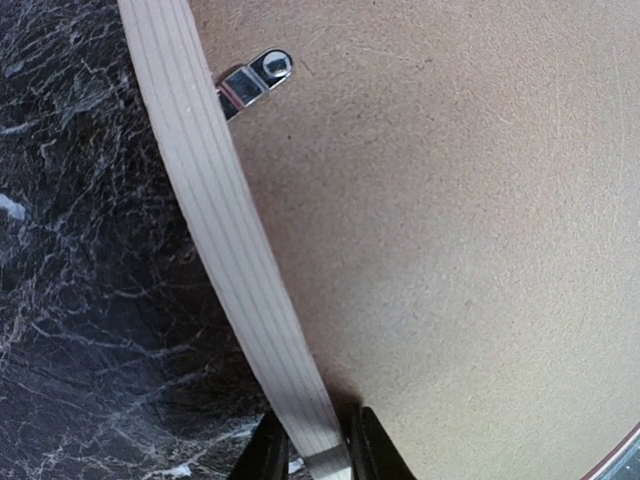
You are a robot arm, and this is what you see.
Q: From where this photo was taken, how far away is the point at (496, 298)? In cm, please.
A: In camera coordinates, the point at (496, 298) has a depth of 10.0 cm.
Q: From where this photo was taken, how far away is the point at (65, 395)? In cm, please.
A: In camera coordinates, the point at (65, 395) has a depth of 8.5 cm.
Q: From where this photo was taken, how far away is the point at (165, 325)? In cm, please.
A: In camera coordinates, the point at (165, 325) has a depth of 8.8 cm.
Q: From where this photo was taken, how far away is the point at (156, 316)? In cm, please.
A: In camera coordinates, the point at (156, 316) has a depth of 8.6 cm.
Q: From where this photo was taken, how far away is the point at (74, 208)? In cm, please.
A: In camera coordinates, the point at (74, 208) has a depth of 7.5 cm.
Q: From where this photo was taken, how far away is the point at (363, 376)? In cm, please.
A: In camera coordinates, the point at (363, 376) has a depth of 9.7 cm.
